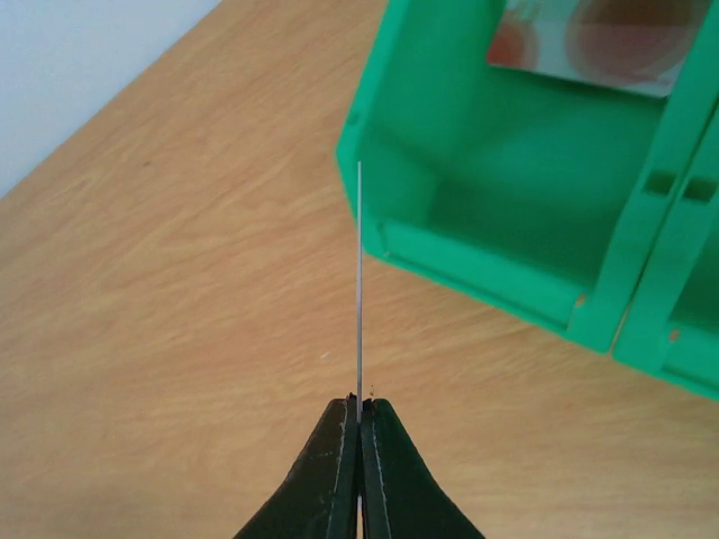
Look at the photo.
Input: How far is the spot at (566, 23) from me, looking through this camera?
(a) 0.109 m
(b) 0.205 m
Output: b
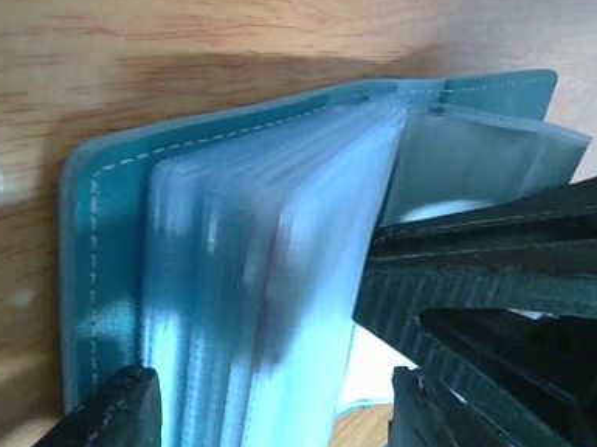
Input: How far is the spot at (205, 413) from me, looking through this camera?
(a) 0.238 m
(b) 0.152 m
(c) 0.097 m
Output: c
